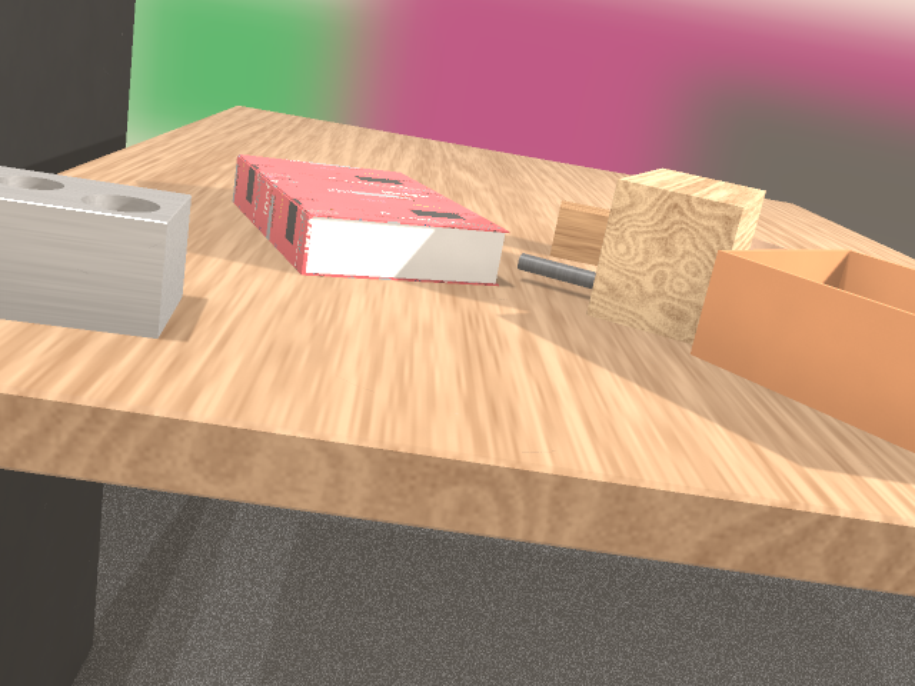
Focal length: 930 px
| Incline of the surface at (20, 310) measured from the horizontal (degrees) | 90 |
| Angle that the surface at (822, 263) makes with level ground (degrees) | 90 |
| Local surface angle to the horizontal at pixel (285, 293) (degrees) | 0 |
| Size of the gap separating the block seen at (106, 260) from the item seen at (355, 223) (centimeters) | 8.2 |
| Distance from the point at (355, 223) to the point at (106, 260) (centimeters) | 16.4 |
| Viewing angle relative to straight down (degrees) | 72 |
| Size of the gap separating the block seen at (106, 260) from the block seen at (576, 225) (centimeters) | 29.9 |
